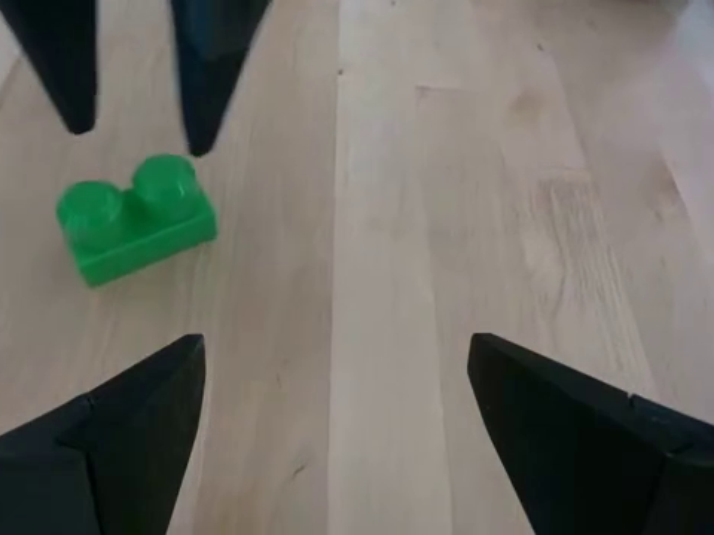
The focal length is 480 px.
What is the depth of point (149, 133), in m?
0.258
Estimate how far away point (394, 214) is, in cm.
24.0
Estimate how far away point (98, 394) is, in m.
0.074
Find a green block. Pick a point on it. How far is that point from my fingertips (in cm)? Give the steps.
Where the fingertips would meet: at (337, 352), depth ≈ 10.9 cm
Green block: at (128, 228), depth ≈ 20.4 cm
Ahead = object depth - fingertip depth = 20.4 - 10.9 = 9.5 cm
Right of the fingertips ≈ -7.9 cm
Down from the fingertips ≈ -3.7 cm
Straight-line distance = √(ahead² + right² + down²) = √(9.5² + (-7.9)² + (-3.7)²) = 12.9 cm
